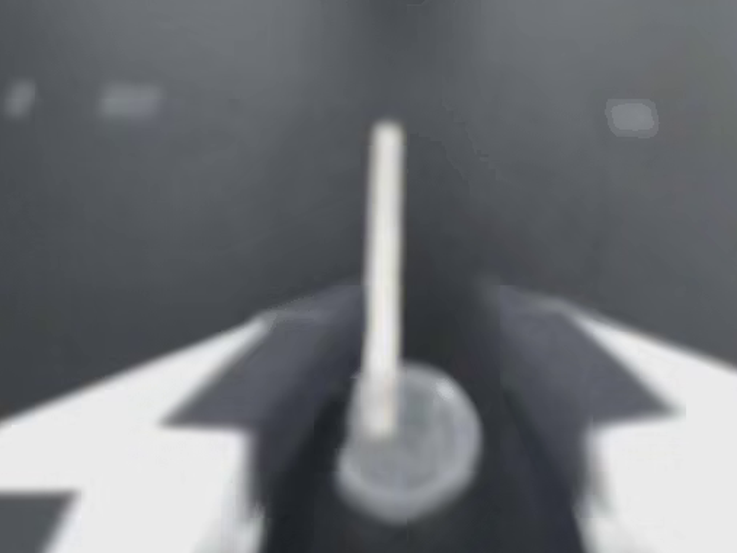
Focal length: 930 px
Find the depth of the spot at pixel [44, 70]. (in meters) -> approximately 0.393 meters
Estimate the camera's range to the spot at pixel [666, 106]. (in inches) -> approximately 14.8 inches
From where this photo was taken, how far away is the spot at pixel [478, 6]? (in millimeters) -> approximately 414 millimeters
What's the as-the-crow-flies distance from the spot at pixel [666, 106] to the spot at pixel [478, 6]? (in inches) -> approximately 3.8 inches
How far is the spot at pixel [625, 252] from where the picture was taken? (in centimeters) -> approximately 33.4 centimeters
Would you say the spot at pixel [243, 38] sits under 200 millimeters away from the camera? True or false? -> false
